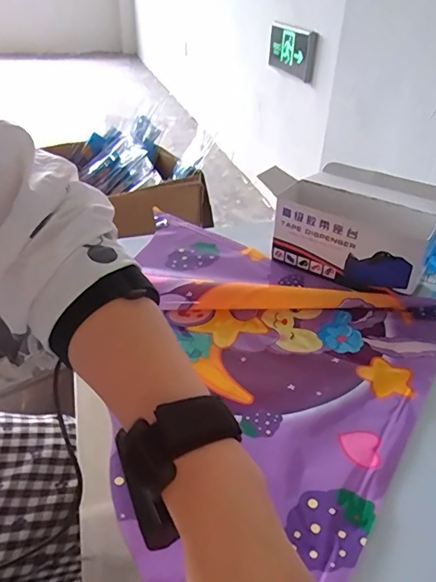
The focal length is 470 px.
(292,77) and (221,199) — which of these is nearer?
(292,77)

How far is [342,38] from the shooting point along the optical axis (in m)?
1.243

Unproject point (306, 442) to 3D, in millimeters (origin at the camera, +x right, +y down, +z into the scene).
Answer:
(85, 145, 447)

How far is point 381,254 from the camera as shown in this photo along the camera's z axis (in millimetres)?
600

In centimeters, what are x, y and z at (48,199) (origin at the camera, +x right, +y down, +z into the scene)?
(-10.0, -5.4, 27.6)

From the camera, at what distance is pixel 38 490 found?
420 millimetres

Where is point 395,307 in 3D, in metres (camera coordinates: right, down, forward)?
(0.229, 0.021, 0.602)

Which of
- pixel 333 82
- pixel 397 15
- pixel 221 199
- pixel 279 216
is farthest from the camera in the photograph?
pixel 221 199

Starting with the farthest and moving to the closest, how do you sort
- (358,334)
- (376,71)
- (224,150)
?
(224,150) > (376,71) > (358,334)

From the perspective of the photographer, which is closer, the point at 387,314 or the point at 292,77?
the point at 387,314

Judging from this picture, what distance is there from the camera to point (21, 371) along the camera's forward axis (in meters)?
1.082

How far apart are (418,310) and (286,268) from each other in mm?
194

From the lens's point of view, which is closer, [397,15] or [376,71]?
[397,15]

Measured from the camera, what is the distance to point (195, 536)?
226 millimetres

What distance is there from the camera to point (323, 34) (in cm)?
136.6

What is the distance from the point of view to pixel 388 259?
600 millimetres

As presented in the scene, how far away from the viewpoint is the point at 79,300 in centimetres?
26.7

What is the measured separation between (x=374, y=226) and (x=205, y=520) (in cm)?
47.5

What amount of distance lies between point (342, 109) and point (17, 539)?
127.6 cm

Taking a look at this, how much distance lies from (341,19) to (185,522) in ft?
4.405

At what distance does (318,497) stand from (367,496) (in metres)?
0.041

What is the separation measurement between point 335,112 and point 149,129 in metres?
0.556

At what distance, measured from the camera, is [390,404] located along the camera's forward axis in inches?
19.09
